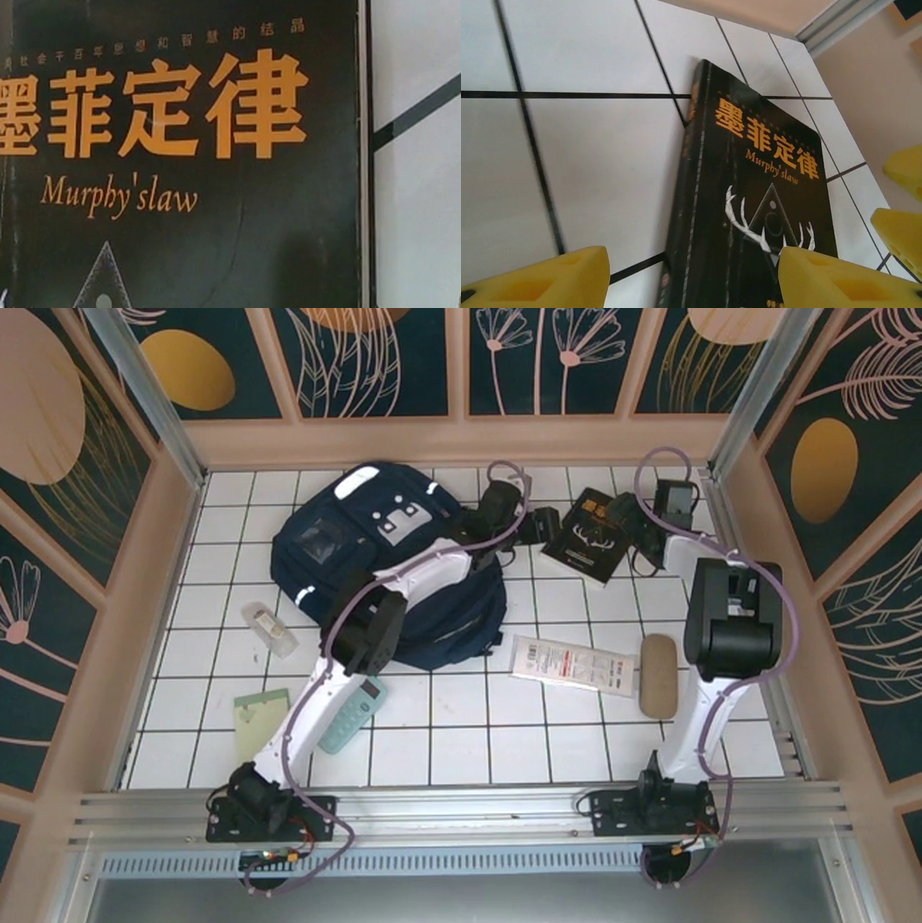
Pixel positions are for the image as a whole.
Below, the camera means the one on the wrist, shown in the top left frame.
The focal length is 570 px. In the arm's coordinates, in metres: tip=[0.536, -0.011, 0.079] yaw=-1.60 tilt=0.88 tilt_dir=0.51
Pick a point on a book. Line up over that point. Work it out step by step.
Book: at (171, 199)
Where the gripper would land: (305, 280)
Gap right in the picture ≈ -0.036 m
Gap up in the picture ≈ 0.021 m
Picture right, in the arm's axes = (cos(yaw), sin(yaw)) = (cos(-1.60), sin(-1.60)) = (-0.029, -1.000)
Picture up, in the arm's axes = (-sin(yaw), cos(yaw)) = (1.000, -0.029)
Move = gap right × picture right + gap up × picture up = -0.036 × (-0.029, -1.000) + 0.021 × (1.000, -0.029) = (0.022, 0.035) m
Goal = tip + move = (0.536, -0.011) + (0.022, 0.035) = (0.558, 0.024) m
Length of the move = √(0.022² + 0.035²) = 0.041 m
Lined up before moving (within 0.02 m)? 0.041 ≥ 0.02, so no
